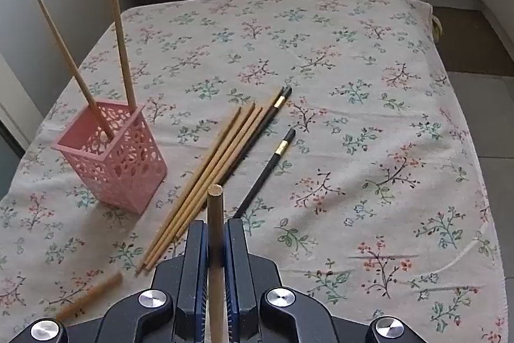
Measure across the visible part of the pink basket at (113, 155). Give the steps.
Real size ≈ 12.2 cm
Opposite edges: (81, 110), (154, 194)
Size in the image = √((154 - 81)² + (194 - 110)²) = 111 px
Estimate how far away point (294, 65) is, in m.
0.48
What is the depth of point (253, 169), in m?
0.38
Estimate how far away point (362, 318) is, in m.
0.25
